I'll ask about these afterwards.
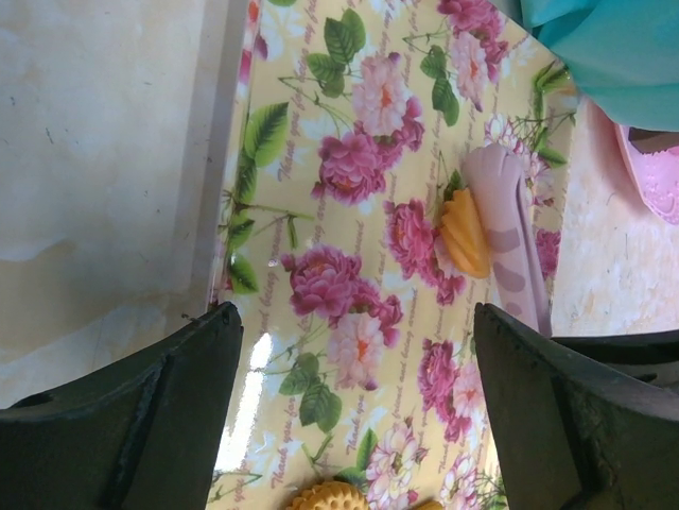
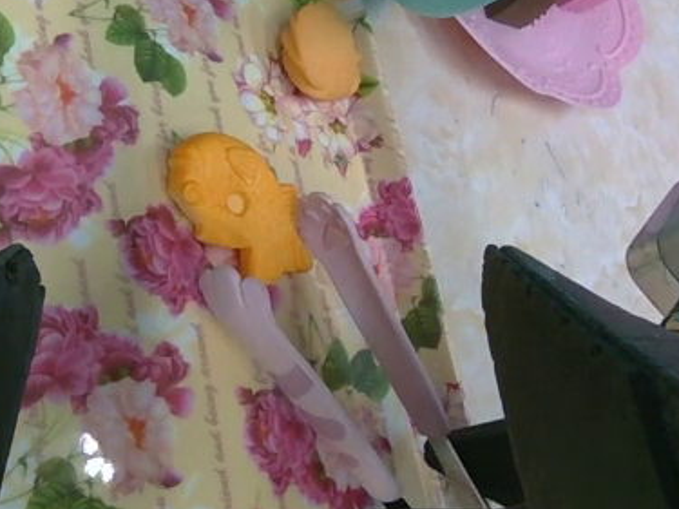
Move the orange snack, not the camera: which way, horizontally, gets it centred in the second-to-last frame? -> left
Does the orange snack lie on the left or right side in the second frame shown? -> left
